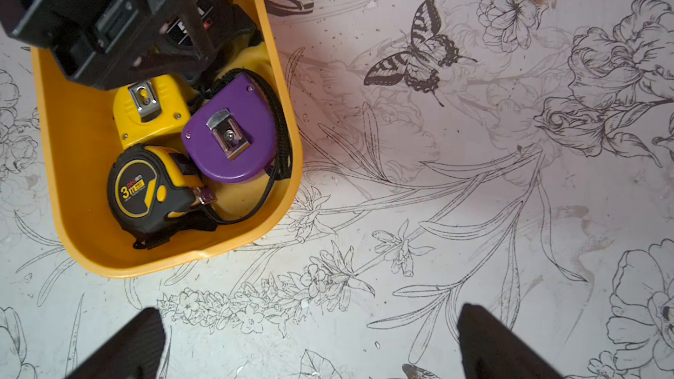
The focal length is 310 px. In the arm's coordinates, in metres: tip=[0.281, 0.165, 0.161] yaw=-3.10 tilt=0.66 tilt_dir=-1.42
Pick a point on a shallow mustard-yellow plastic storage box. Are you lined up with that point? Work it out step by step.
Shallow mustard-yellow plastic storage box: at (65, 173)
Going straight down, the gripper lands at: (328, 258)
Gap right in the image ~ -0.173 m
Gap up in the image ~ 0.054 m
Image right, in the arm's axes = (cos(yaw), sin(yaw)) = (cos(-3.10), sin(-3.10)) = (-0.999, -0.042)
Image up, in the arm's axes = (-sin(yaw), cos(yaw)) = (0.042, -0.999)
Move = gap right * image right + gap up * image up = -0.173 * (-0.999, -0.042) + 0.054 * (0.042, -0.999) = (0.175, -0.047) m
New position = tip + move = (0.281, 0.165) + (0.175, -0.047) = (0.456, 0.118) m
Length of the move = sqrt(0.175**2 + (-0.047)**2) = 0.181 m
Lined up (within 0.02 m)? 0.181 >= 0.02, so no
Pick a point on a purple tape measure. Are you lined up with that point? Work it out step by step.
Purple tape measure: at (232, 130)
Going straight down, the gripper lands at: (328, 258)
Gap right in the image ~ -0.068 m
Gap up in the image ~ 0.087 m
Image right, in the arm's axes = (cos(yaw), sin(yaw)) = (cos(-3.10), sin(-3.10)) = (-0.999, -0.042)
Image up, in the arm's axes = (-sin(yaw), cos(yaw)) = (0.042, -0.999)
Move = gap right * image right + gap up * image up = -0.068 * (-0.999, -0.042) + 0.087 * (0.042, -0.999) = (0.072, -0.084) m
New position = tip + move = (0.281, 0.165) + (0.072, -0.084) = (0.353, 0.081) m
Length of the move = sqrt(0.072**2 + (-0.084)**2) = 0.111 m
Lined up (within 0.02 m)? 0.111 >= 0.02, so no
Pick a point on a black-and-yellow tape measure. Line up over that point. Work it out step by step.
Black-and-yellow tape measure: at (148, 187)
Going straight down, the gripper lands at: (328, 258)
Gap right in the image ~ -0.125 m
Gap up in the image ~ 0.047 m
Image right, in the arm's axes = (cos(yaw), sin(yaw)) = (cos(-3.10), sin(-3.10)) = (-0.999, -0.042)
Image up, in the arm's axes = (-sin(yaw), cos(yaw)) = (0.042, -0.999)
Move = gap right * image right + gap up * image up = -0.125 * (-0.999, -0.042) + 0.047 * (0.042, -0.999) = (0.127, -0.042) m
New position = tip + move = (0.281, 0.165) + (0.127, -0.042) = (0.408, 0.123) m
Length of the move = sqrt(0.127**2 + (-0.042)**2) = 0.134 m
Lined up before moving (within 0.02 m)? 0.134 >= 0.02, so no
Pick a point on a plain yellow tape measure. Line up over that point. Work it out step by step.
Plain yellow tape measure: at (150, 111)
Going straight down, the gripper lands at: (328, 258)
Gap right in the image ~ -0.138 m
Gap up in the image ~ 0.103 m
Image right, in the arm's axes = (cos(yaw), sin(yaw)) = (cos(-3.10), sin(-3.10)) = (-0.999, -0.042)
Image up, in the arm's axes = (-sin(yaw), cos(yaw)) = (0.042, -0.999)
Move = gap right * image right + gap up * image up = -0.138 * (-0.999, -0.042) + 0.103 * (0.042, -0.999) = (0.142, -0.097) m
New position = tip + move = (0.281, 0.165) + (0.142, -0.097) = (0.423, 0.068) m
Length of the move = sqrt(0.142**2 + (-0.097)**2) = 0.172 m
Lined up before moving (within 0.02 m)? 0.172 >= 0.02, so no
